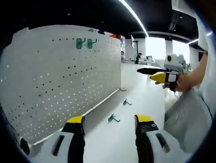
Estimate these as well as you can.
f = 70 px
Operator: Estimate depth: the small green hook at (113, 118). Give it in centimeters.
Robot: 29.2 cm
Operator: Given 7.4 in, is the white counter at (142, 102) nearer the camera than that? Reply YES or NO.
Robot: NO
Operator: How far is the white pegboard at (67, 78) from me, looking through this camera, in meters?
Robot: 0.220 m
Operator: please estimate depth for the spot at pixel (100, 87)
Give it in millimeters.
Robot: 376 mm
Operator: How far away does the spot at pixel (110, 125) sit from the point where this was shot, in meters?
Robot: 0.255 m
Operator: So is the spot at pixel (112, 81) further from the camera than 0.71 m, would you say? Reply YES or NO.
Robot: NO
